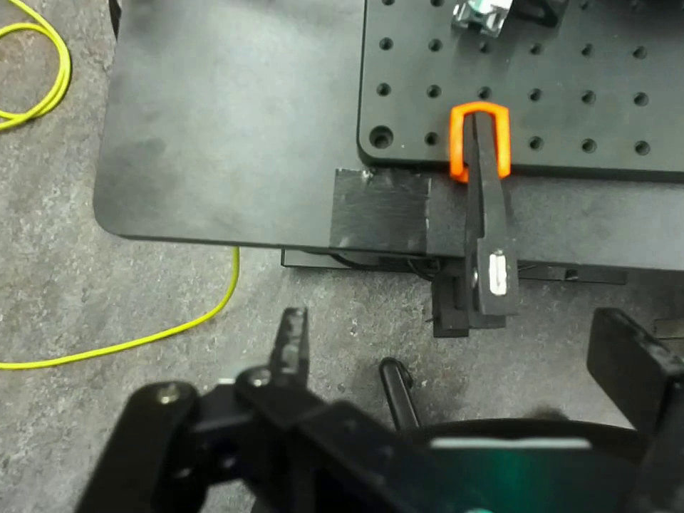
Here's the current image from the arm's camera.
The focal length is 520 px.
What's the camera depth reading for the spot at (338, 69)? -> 27.9 cm
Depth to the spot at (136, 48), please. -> 28.8 cm
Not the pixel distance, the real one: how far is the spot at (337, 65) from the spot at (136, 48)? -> 11.1 cm
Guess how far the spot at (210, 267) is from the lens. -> 101.2 cm
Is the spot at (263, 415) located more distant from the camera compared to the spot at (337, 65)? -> no
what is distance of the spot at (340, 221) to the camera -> 26.9 cm
